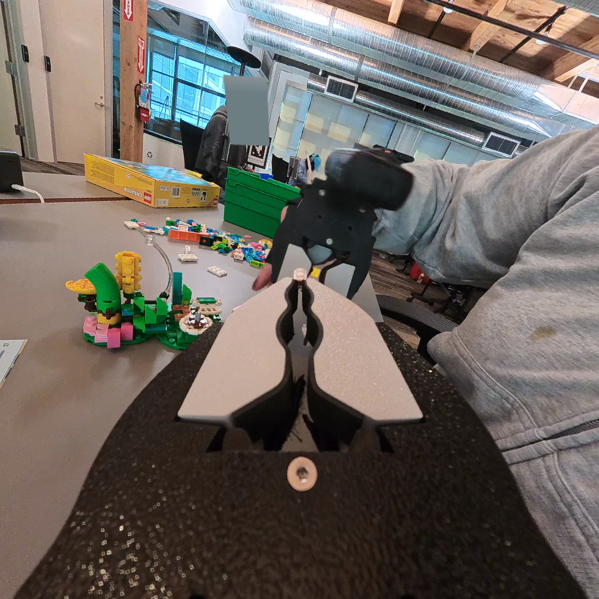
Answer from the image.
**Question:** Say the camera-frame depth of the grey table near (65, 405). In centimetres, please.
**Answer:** 15.0 centimetres

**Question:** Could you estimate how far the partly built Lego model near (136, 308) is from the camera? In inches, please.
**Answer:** 8.5 inches

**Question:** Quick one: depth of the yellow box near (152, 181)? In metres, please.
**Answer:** 0.545 metres

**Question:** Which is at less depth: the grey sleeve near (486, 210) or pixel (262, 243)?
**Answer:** The grey sleeve near (486, 210)

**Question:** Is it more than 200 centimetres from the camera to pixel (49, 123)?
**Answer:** Yes

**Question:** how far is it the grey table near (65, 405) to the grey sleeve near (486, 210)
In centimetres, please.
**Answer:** 45.9 centimetres

